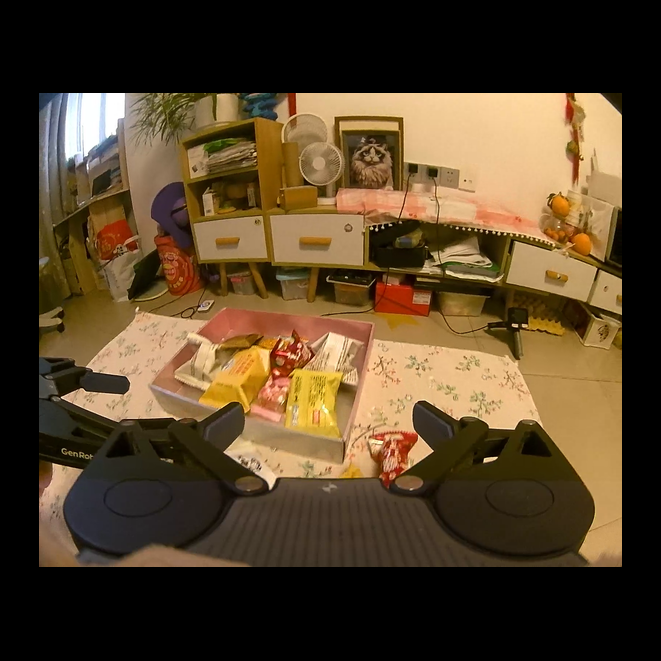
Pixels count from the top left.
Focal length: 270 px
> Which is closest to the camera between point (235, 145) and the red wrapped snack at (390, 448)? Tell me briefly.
The nearer one is the red wrapped snack at (390, 448).
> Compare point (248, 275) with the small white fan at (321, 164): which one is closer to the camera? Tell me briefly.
The small white fan at (321, 164) sits closer.
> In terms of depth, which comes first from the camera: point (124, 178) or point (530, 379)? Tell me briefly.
Going with point (530, 379).
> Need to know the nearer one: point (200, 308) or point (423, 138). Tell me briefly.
Point (423, 138) is in front.
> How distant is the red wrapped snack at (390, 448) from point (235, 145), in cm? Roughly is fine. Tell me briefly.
~111 centimetres
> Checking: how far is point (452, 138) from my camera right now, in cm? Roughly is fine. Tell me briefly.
Its depth is about 82 centimetres.
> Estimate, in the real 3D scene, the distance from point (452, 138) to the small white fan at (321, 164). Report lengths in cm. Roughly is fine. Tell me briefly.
59 centimetres or so.
